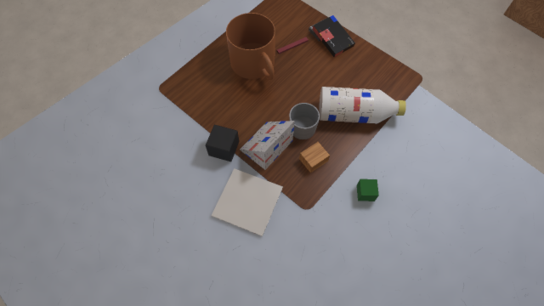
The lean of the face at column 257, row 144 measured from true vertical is 41 deg.
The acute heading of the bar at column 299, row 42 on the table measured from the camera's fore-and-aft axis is 60 deg.
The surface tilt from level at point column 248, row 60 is 90 deg.
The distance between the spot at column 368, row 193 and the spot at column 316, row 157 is 114 mm.
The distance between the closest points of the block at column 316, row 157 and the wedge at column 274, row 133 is 35 mm.
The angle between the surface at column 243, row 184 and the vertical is 90 deg.
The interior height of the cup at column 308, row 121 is 43 mm.
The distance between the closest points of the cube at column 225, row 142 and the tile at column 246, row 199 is 16 mm.
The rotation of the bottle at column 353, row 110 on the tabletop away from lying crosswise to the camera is 4 deg.
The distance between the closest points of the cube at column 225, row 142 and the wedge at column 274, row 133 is 6 mm.
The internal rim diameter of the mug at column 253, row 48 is 96 mm.
